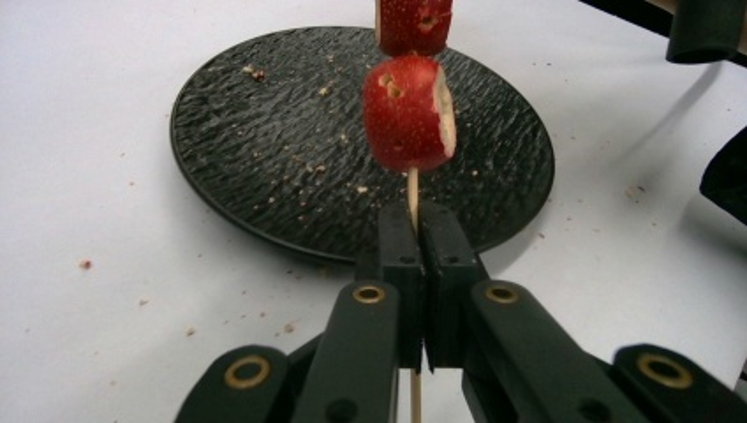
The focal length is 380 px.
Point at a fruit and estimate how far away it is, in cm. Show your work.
Pixel: (407, 110)
Edges: (400, 57), (415, 167)
Apparent span = sqrt((415 - 400)^2 + (167 - 57)^2) = 111 px
Actual span: about 2.6 cm
Depth = focal length * actual span / apparent span = 380 * 2.6 / 111 = 8.9 cm
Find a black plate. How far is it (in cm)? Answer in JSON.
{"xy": [279, 166], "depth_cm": 19.3}
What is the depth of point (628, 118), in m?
0.29
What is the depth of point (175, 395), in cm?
13.1
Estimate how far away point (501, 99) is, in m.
0.25
